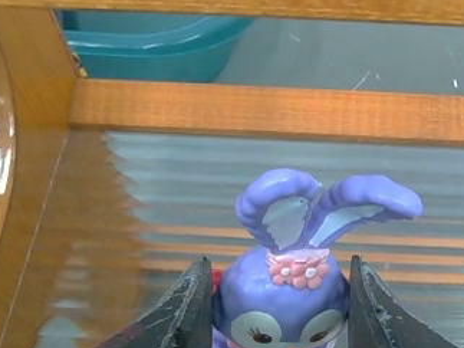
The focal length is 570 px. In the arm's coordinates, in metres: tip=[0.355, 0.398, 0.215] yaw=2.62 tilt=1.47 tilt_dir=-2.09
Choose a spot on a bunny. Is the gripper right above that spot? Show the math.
Bunny: pixel (282, 294)
Where the gripper would land: (286, 274)
Offset right in the picture ≈ -0.001 m
Offset up in the picture ≈ -0.013 m
Picture right, in the arm's axes = (cos(yaw), sin(yaw)) = (cos(2.62), sin(2.62)) = (-0.867, 0.498)
Picture up, in the arm's axes = (-sin(yaw), cos(yaw)) = (-0.498, -0.867)
Move = offset right · picture right + offset up · picture up = -0.001 · (-0.867, 0.498) + (-0.013) · (-0.498, -0.867) = (0.007, 0.011) m
Goal = tip + move = (0.355, 0.398) + (0.007, 0.011) = (0.362, 0.409) m
Length of the move = √(0.007² + 0.011²) = 0.013 m
Lined up (within 0.02 m)? 0.013 < 0.02, so yes
